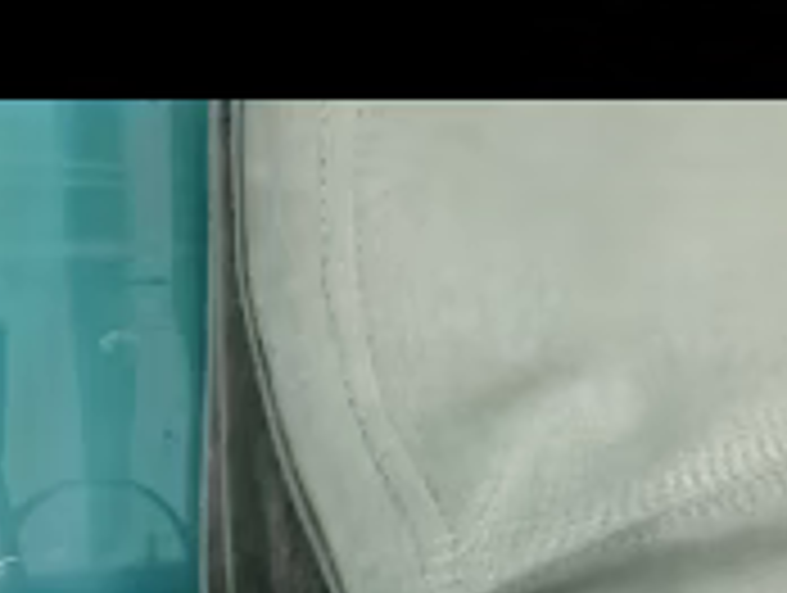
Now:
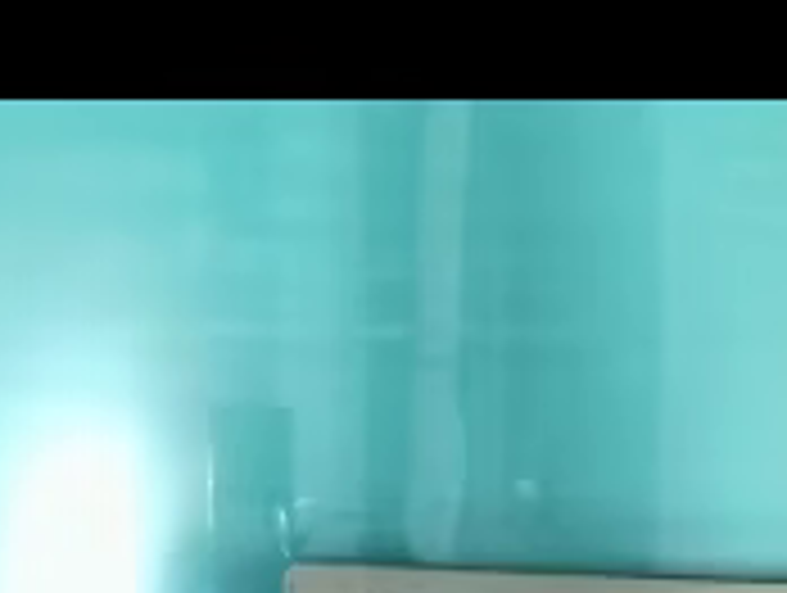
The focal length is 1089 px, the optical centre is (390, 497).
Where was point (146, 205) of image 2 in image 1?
out of view
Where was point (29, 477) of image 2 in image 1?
out of view
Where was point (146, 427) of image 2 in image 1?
out of view
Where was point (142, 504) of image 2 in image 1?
out of view
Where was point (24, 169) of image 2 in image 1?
out of view
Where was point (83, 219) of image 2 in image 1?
out of view
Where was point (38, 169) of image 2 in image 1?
out of view
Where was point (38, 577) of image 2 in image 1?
out of view
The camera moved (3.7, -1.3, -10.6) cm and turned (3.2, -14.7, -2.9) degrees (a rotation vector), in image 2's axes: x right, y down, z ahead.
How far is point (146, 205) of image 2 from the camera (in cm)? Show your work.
Same point in image 1: out of view, so can't triangulate
Depth: about 28.4 cm
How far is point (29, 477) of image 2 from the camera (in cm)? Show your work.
Same point in image 1: out of view, so can't triangulate
Depth: about 28.5 cm
